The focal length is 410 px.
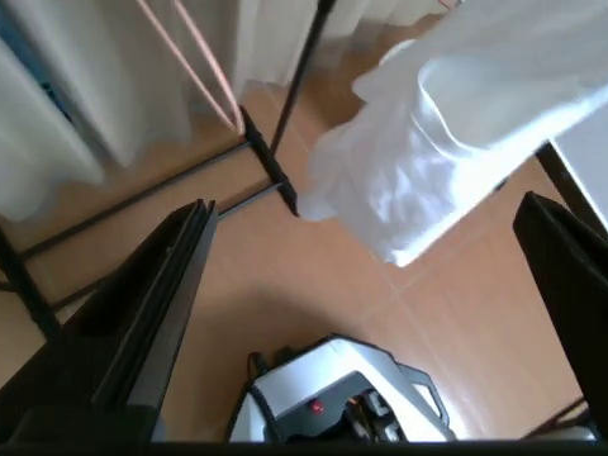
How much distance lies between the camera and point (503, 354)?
53.46 inches

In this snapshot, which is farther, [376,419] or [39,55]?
[376,419]

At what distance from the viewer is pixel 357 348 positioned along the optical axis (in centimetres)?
105.2

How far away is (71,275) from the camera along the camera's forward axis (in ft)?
3.796

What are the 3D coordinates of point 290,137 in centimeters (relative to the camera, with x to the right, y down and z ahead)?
(-4.2, -29.9, 136.9)

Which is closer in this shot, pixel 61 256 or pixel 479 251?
pixel 61 256

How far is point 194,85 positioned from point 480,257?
1.078 meters

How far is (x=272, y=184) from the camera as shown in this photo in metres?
1.312

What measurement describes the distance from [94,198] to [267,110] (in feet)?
1.906

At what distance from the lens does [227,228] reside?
4.163 ft

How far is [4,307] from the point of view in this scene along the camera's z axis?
111.7 centimetres

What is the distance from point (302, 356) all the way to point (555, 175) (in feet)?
3.998

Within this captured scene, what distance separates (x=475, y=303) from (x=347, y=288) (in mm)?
459

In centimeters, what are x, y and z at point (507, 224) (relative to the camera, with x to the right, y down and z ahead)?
(74.7, -1.3, 147.2)

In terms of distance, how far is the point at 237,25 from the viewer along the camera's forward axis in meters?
0.907

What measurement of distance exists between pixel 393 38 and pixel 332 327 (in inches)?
42.51

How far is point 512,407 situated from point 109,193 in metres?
1.423

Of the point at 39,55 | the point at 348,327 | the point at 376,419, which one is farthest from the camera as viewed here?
the point at 348,327

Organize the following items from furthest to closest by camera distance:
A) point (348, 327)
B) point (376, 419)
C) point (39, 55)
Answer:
point (348, 327) > point (376, 419) > point (39, 55)

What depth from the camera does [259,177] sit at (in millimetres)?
1318

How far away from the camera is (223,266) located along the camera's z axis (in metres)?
1.246

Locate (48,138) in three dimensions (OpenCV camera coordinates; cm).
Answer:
(-53.2, -18.7, 90.2)

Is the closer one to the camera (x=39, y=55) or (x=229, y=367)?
(x=39, y=55)
